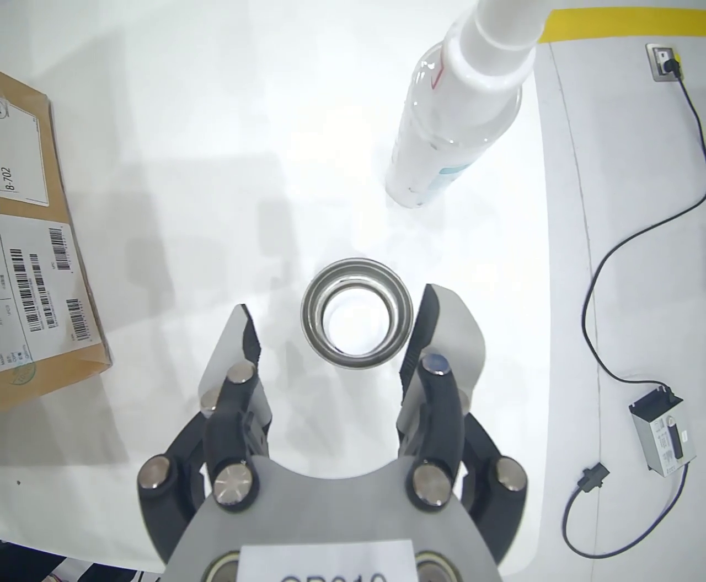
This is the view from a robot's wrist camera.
Farther one, the surface at (x=597, y=375) or the surface at (x=280, y=231)? Format: JSON
Answer:
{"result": "surface at (x=597, y=375)"}
Is the surface at (x=165, y=233) more in the foreground than the surface at (x=108, y=519)? Format: JSON
Answer:
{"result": true}
What's the distance between the surface at (x=562, y=160) and the surface at (x=597, y=375) in centimetres? Format: JSON
Answer:
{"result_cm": 61.6}
Does the gap between the lens and the surface at (x=259, y=184) exceed 10 cm? Format: JSON
Answer:
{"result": true}
Along the viewing direction, how far away is the surface at (x=562, y=160) in centimetres? Format: JSON
Answer:
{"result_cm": 67.9}
